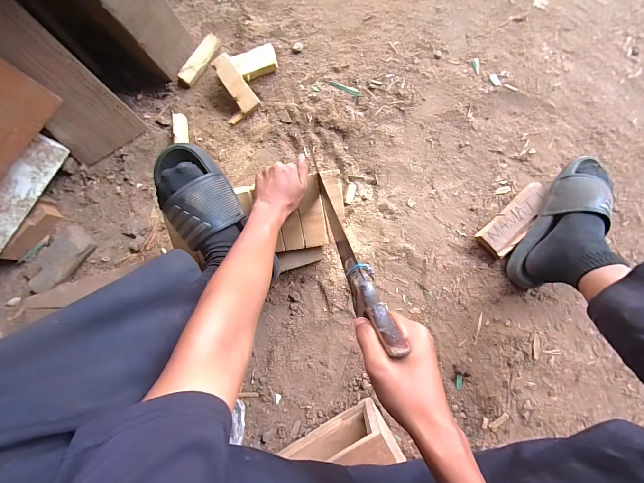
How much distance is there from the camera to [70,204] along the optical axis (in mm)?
674

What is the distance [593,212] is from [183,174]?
0.66 meters

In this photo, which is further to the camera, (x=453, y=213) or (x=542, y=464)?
(x=453, y=213)

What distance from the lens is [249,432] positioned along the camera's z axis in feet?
1.89

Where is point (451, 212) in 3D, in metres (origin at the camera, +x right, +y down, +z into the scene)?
(0.270, -0.061, 0.605)

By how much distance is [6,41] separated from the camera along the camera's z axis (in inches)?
18.92

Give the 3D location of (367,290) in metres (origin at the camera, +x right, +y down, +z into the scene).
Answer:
(0.050, 0.053, 0.314)

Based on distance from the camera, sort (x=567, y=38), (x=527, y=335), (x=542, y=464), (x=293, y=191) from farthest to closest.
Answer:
(x=567, y=38)
(x=527, y=335)
(x=293, y=191)
(x=542, y=464)

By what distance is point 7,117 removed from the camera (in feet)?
1.58

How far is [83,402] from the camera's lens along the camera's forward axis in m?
0.20

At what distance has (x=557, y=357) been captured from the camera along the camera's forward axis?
0.55 meters

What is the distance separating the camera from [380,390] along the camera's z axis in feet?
0.80

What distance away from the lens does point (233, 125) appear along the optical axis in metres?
0.67

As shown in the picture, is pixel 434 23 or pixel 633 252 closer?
pixel 633 252

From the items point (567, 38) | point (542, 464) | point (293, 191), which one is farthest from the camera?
point (567, 38)

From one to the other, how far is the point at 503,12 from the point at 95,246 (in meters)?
1.05

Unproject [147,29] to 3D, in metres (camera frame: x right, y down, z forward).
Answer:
(-0.343, -0.418, 0.571)

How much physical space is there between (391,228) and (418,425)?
42.2cm

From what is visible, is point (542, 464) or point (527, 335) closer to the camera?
point (542, 464)

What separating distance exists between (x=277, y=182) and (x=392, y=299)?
1.084 feet

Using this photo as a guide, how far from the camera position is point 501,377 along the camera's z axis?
544 mm

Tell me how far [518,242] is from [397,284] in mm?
244

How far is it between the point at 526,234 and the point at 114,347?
0.66 meters
